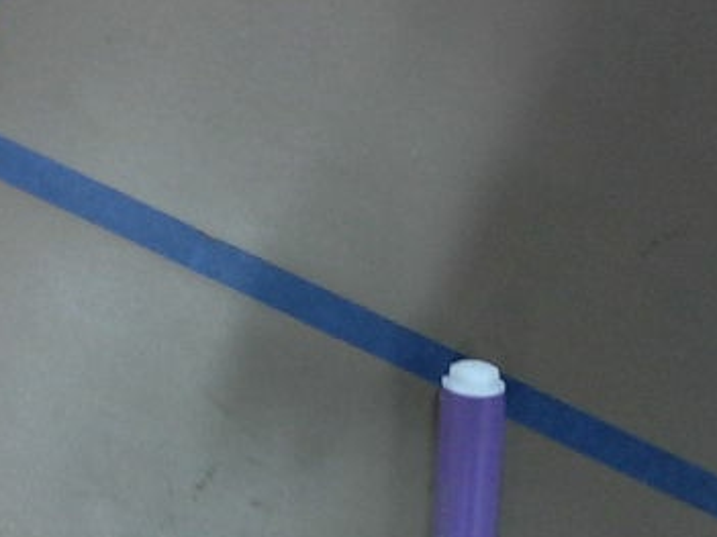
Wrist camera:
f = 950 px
Q: How far into the scene is point (x=470, y=23), counting from the camera, in cm?
A: 21.1cm
Q: Estimate the distance that separates point (x=560, y=358) and point (x=158, y=162). Measure in cm.
A: 10.2cm
Q: Find the distance between point (x=691, y=323) and the camera. Measure in cm.
A: 21.6cm
Q: Give the depth of point (x=158, y=162) relative to the camera. Measure in cm.
A: 21.6cm
Q: How far away from the viewer does point (x=276, y=174) sit, in cm?
A: 21.6cm
Q: Point (x=560, y=358) is how far from the camera, in cm?
A: 21.8cm
Q: What's the spatial distance between point (x=440, y=299) and point (x=276, y=174), in cm?
A: 4.6cm
